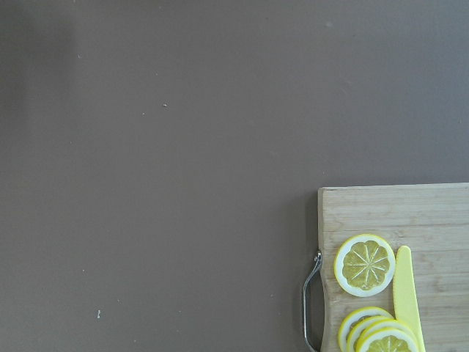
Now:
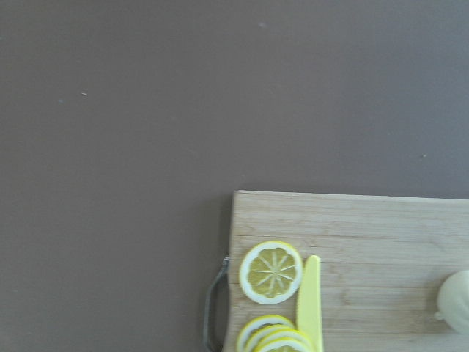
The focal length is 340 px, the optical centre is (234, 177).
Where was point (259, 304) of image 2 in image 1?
[356, 297]
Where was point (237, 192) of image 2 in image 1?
[323, 189]
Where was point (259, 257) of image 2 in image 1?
[351, 250]
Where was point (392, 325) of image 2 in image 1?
out of view
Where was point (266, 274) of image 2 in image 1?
[360, 267]
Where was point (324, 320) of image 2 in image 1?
[420, 308]
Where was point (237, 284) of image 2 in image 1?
[332, 278]
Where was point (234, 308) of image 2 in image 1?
[331, 302]
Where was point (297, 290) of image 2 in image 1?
[392, 280]
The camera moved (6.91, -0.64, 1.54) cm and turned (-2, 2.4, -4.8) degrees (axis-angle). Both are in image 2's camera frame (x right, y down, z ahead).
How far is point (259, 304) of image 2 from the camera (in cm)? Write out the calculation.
Same point in image 1: (356, 297)
Lens distortion: small
With the camera's turn undone = (356, 297) rotated by (2, -2.4, 4.8) degrees = (329, 291)
Parallax in x = 329 - 259 = 70 px
Pixels from centre = 329 - 234 = 95 px
Depth = (focal length · move right - pixels from centre · move ahead) / parallax = (340 · 6.91 - 95 · 1.54) / 70 = (2349.4 - 146.3) / 70 = 2203.1 / 70 = 31.5 cm
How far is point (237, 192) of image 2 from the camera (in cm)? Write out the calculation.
Same point in image 1: (323, 189)
Lens distortion: small
With the camera's turn undone = (323, 189) rotated by (2, -2.4, 4.8) degrees = (307, 184)
Parallax in x = 307 - 237 = 70 px
Pixels from centre = 307 - 234 = 73 px
Depth = (focal length · move right - pixels from centre · move ahead) / parallax = (340 · 6.91 - 73 · 1.54) / 70 = (2349.4 - 112.42) / 70 = 2236.98 / 70 = 32.0 cm
